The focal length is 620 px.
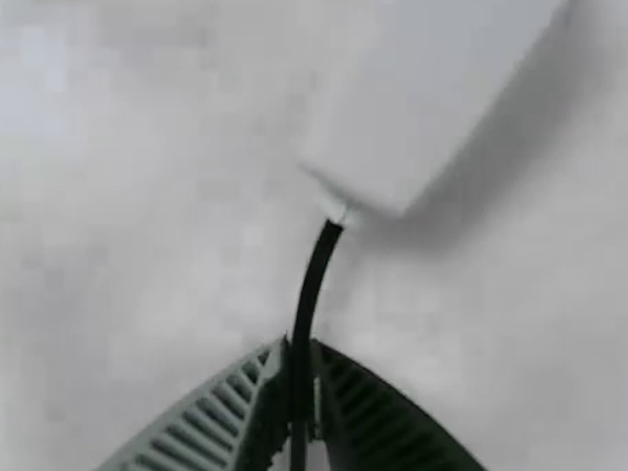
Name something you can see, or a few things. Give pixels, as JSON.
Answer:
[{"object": "thin black cord", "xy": [314, 279]}]

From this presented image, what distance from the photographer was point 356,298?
12.2 centimetres

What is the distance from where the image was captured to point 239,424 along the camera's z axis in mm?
96

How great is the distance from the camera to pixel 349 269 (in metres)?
0.120

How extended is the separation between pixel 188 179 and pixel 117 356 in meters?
0.043

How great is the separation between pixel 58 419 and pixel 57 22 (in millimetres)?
84

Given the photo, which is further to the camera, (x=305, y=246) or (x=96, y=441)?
(x=96, y=441)

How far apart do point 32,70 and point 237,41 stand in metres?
0.037

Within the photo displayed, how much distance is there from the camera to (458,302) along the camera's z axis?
4.74 inches

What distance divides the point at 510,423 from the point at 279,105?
3.16 inches

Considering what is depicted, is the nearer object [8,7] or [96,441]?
[8,7]

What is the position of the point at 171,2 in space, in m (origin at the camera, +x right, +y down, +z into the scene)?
(-0.024, -0.039, 0.106)

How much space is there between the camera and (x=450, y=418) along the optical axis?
0.129 meters

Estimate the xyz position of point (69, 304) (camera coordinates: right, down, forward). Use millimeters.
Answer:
(-50, 14, 128)

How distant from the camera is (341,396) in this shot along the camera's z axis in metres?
0.111

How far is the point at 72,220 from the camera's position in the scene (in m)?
0.122

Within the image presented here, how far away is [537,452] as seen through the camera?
0.130 m
